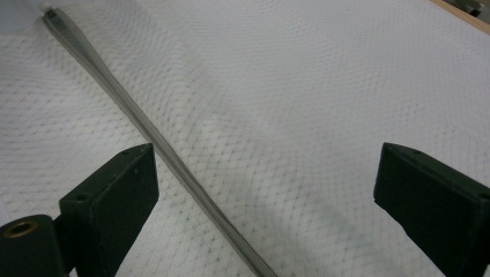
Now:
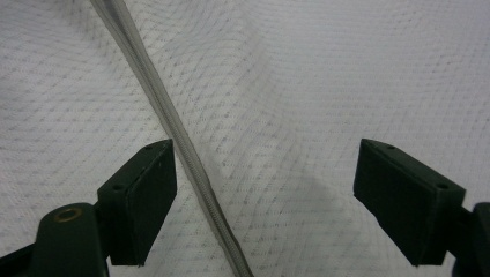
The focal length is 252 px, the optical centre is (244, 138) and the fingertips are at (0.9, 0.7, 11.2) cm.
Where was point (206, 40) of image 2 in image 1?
[156, 59]
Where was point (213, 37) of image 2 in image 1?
[161, 56]
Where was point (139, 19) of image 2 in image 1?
[103, 52]
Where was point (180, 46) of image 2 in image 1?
[137, 65]
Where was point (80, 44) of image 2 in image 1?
[58, 78]
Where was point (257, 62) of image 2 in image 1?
[197, 70]
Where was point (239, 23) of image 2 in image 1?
[178, 44]
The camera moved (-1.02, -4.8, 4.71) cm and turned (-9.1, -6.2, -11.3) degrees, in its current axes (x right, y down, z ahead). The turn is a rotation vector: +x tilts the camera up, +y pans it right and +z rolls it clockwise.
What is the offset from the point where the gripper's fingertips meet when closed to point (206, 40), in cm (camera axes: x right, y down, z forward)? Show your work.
In image 1: (156, 59)
Lens distortion: small
Corrected for the turn = (156, 59) rotated by (9.1, 6.2, 11.3) degrees = (202, 1)
Shift in y = 1 - 40 = -39 px
Pixels from centre = 1 - 138 = -137 px
Depth = (focal length * move down - pixels from centre * move ahead) / shift = (252 * (-4.8) - (-137) * 4.71) / (-39) = (-1209.6 - (-645.27)) / (-39) = -564.33 / (-39) = 14.5 cm
Right of the camera = (x - centre x) * depth / focal length = (206 - 244) * 14.5 / 252 = -2.2 cm
Down from the camera = (y - centre y) * depth / focal length = (40 - 138) * 14.5 / 252 = -5.6 cm
Offset = (right, down, depth) - fingertips = (-2.2, -5.6, 14.5) - (0.9, 0.7, 11.2) = (-3.1, -6.3, 3.3) cm
Is that point where the fingertips would close? no
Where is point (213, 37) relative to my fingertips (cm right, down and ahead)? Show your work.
In image 1: (161, 56)
Lens distortion: small
Corrected for the turn = (161, 56) rotated by (9.1, 6.2, 11.3) degrees = (208, -1)
Shift in y = -1 - 37 = -38 px
Pixels from centre = -1 - 138 = -139 px
Depth = (focal length * move down - pixels from centre * move ahead) / shift = (252 * (-4.8) - (-139) * 4.71) / (-38) = (-1209.6 - (-654.69)) / (-38) = -554.91 / (-38) = 14.6 cm
Right of the camera = (x - centre x) * depth / focal length = (213 - 244) * 14.6 / 252 = -1.8 cm
Down from the camera = (y - centre y) * depth / focal length = (37 - 138) * 14.6 / 252 = -5.9 cm
Offset = (right, down, depth) - fingertips = (-1.8, -5.9, 14.6) - (0.9, 0.7, 11.2) = (-2.7, -6.6, 3.4) cm
Is that point where the fingertips would close? no
